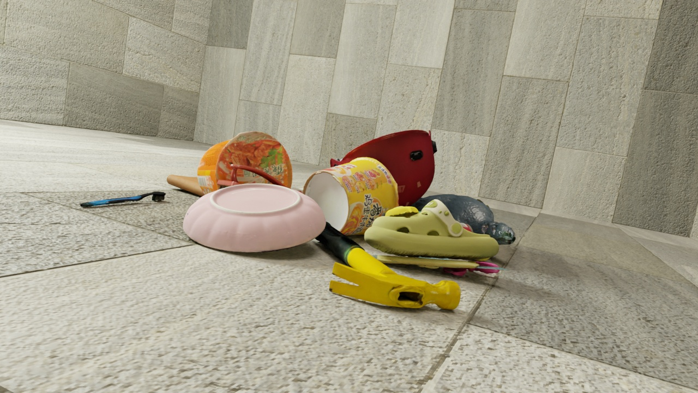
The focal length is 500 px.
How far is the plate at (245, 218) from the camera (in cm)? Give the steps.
Opposite edges: (183, 218), (325, 218)
Real size ≈ 19.4 cm
Size in pixels = 325 - 183 = 142 px
Distance = focal length · real size / size in pixels = 500 · 19.4 / 142 = 68.3 cm
